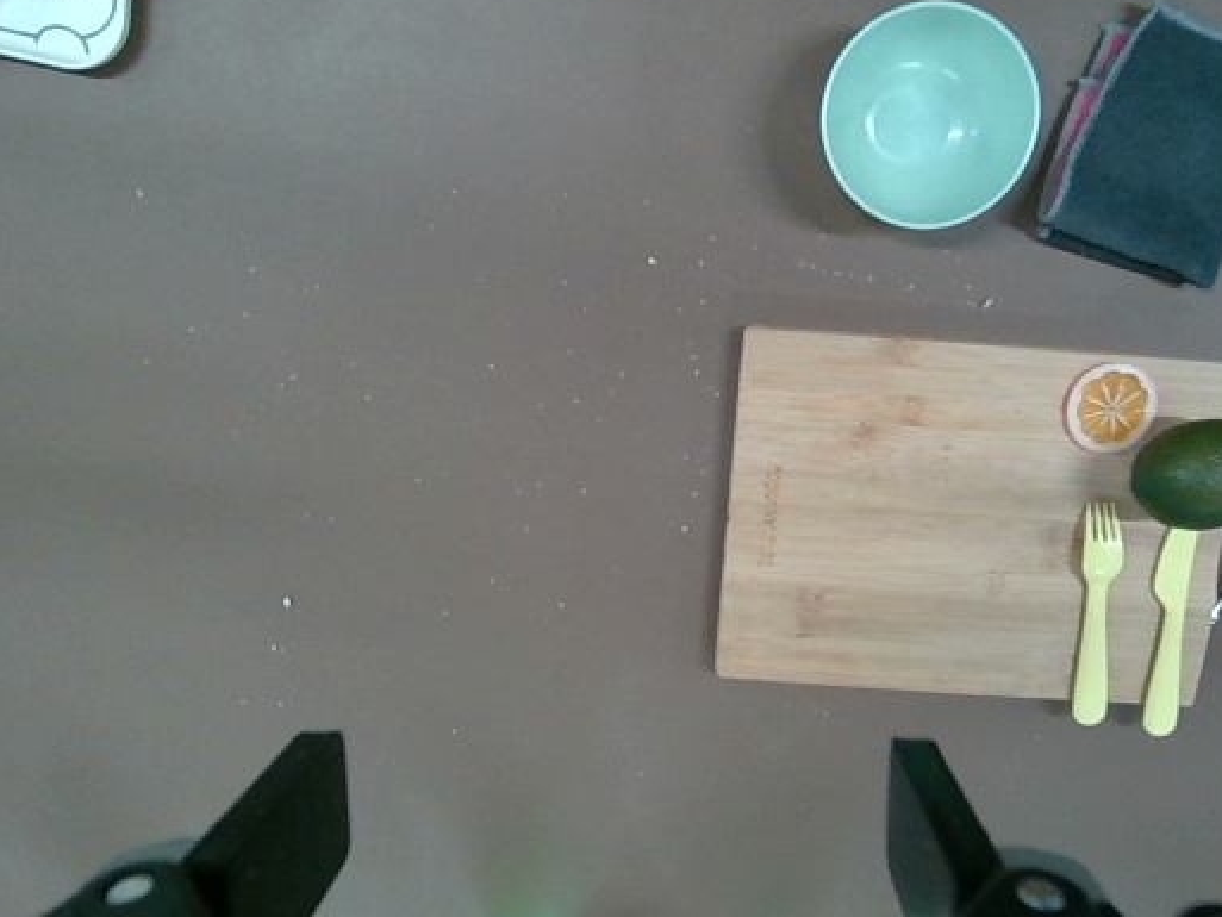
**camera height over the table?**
58.1 centimetres.

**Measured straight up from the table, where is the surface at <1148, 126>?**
1.7 centimetres.

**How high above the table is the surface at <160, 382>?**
0.0 centimetres.

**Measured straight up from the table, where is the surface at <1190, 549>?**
1.7 centimetres.

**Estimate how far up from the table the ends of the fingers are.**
43.5 centimetres.

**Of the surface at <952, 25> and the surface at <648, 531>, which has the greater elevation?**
The surface at <952, 25>.

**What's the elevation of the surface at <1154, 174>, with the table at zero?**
1.9 centimetres.

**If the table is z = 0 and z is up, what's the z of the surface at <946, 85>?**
2.0 centimetres.

